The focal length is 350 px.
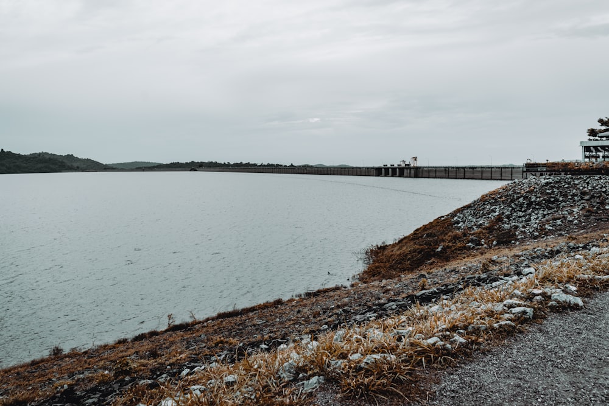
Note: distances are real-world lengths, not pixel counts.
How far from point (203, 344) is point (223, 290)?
8.75m

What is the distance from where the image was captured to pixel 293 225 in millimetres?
44344

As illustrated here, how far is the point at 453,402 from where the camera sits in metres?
4.82

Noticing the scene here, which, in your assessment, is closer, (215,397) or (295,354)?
(215,397)

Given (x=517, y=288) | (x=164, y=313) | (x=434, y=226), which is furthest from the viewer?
(x=434, y=226)

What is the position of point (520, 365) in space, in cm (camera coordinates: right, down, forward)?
(340, 256, 556)

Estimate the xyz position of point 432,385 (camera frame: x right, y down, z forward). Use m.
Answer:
(1.89, 2.70, 5.21)

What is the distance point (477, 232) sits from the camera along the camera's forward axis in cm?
2256

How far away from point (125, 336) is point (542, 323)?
598 inches

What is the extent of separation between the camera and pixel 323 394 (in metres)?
5.26

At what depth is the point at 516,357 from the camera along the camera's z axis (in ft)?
19.1

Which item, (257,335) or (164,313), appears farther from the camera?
(164,313)

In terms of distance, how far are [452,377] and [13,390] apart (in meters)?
11.8

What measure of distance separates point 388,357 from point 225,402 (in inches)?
105

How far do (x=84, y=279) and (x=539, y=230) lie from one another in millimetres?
28751

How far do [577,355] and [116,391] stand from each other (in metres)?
9.57

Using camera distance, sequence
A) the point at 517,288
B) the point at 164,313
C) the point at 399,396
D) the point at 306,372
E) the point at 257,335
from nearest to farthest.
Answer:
the point at 399,396 < the point at 306,372 < the point at 517,288 < the point at 257,335 < the point at 164,313

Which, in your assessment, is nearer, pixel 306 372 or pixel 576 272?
pixel 306 372

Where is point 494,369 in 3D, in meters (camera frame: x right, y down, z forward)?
(2.96, 2.61, 5.52)

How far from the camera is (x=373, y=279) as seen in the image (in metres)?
20.4

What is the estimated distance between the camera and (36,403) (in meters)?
8.68

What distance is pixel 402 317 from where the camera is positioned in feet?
27.1

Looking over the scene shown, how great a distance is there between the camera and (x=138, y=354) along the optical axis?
476 inches
